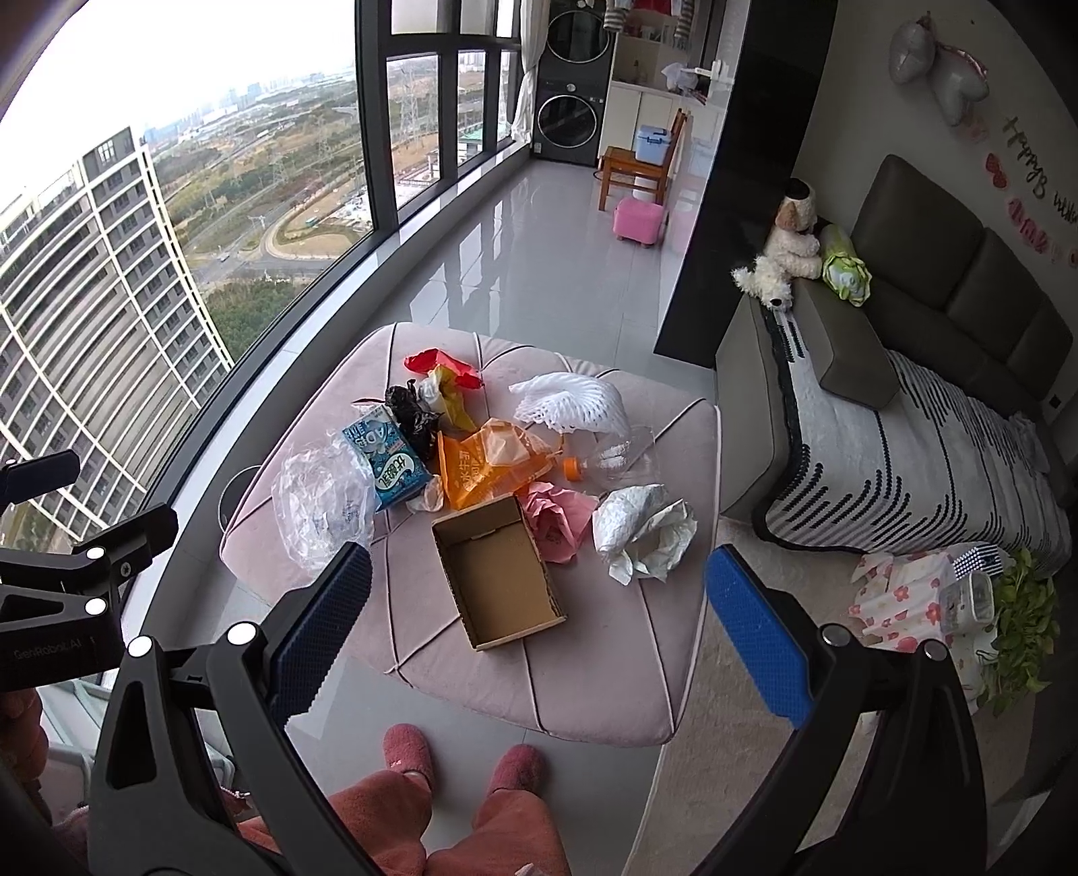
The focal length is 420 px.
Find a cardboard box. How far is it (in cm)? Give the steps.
Pixel: (496, 569)
Edge pixels: (450, 589), (539, 557)
Span in the image = √((539 - 450)² + (589 - 557)²) = 95 px
Actual span ≈ 11.9 cm
Distance = focal length × actual span / span in the image = 420 × 11.9 / 95 = 52.6 cm
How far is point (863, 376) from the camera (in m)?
0.903
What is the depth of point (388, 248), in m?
1.681
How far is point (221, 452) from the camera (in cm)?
101.9
